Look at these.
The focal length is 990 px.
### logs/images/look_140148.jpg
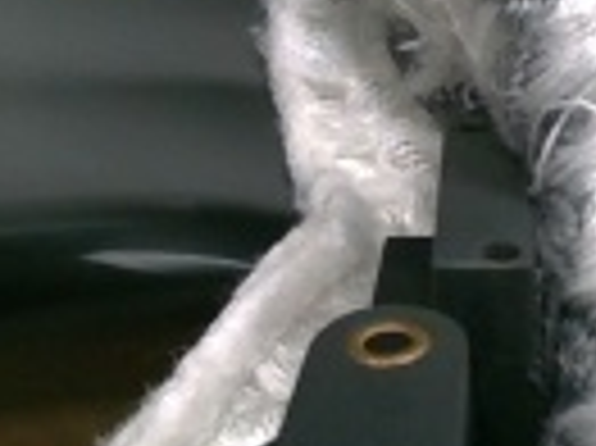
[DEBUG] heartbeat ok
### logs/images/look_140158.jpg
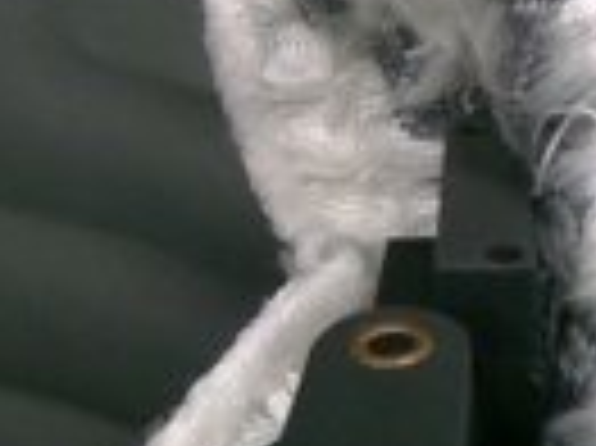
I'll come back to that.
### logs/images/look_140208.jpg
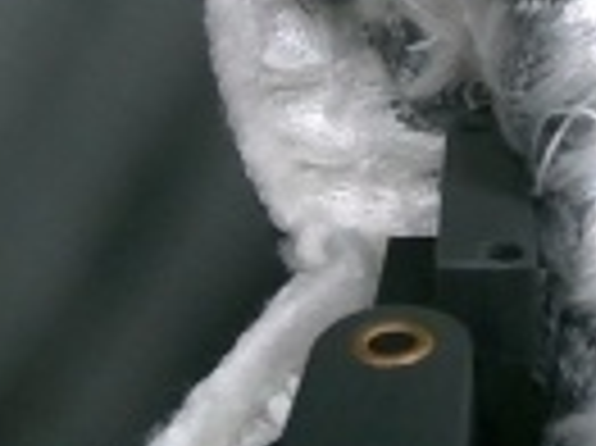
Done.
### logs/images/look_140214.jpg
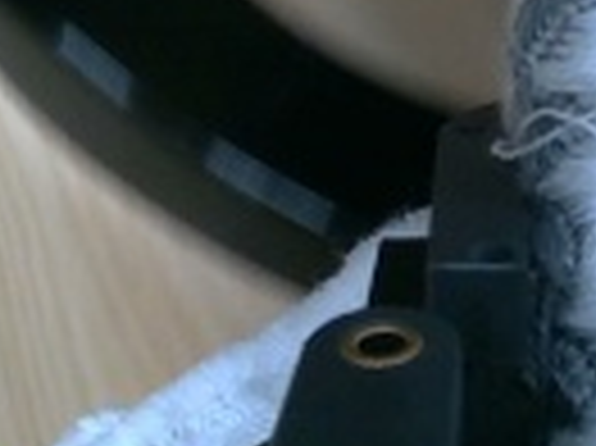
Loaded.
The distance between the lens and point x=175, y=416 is 91mm.
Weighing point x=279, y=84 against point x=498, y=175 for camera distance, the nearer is point x=498, y=175.
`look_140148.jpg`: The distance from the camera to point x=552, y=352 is 79mm.
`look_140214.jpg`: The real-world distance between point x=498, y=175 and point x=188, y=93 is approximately 85mm.
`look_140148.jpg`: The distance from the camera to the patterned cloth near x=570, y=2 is 79mm.
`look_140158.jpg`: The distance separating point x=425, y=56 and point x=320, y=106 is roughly 19mm.
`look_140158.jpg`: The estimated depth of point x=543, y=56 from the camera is 80mm.
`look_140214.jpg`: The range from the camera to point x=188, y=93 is 162mm.
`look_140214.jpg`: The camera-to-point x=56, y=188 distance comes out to 157mm.
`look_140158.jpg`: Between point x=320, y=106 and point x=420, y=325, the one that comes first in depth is point x=420, y=325.
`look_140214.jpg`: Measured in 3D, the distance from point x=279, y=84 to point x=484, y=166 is 85mm.
